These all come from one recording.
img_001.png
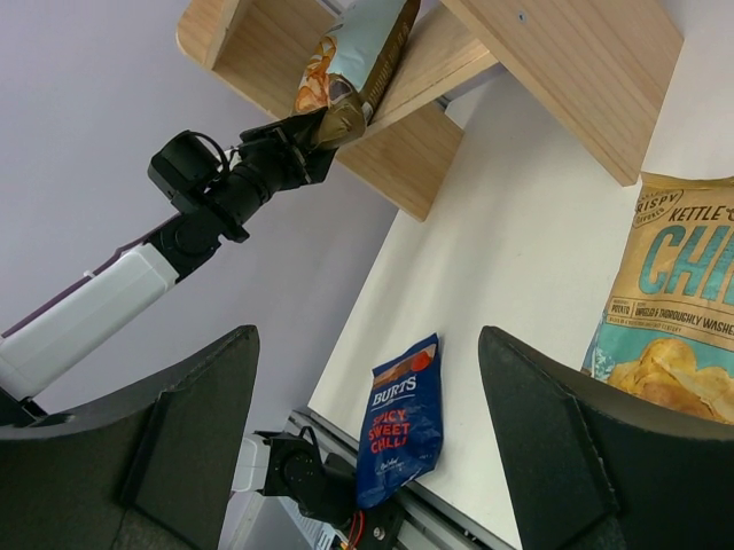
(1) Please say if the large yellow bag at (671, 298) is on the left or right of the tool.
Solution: Right.
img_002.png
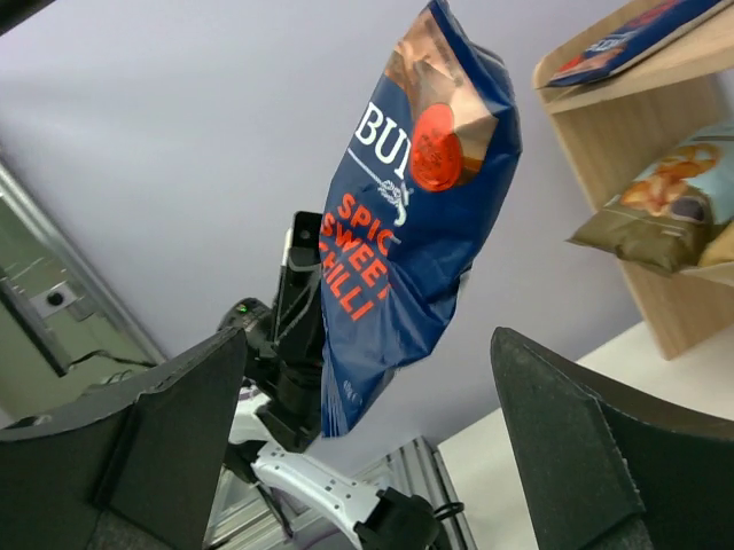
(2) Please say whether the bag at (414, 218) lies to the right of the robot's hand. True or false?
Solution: True.
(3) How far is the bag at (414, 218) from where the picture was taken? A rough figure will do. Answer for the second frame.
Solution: Approximately 168 millimetres.
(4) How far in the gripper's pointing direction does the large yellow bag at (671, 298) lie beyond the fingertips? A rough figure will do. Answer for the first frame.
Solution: Approximately 97 millimetres.
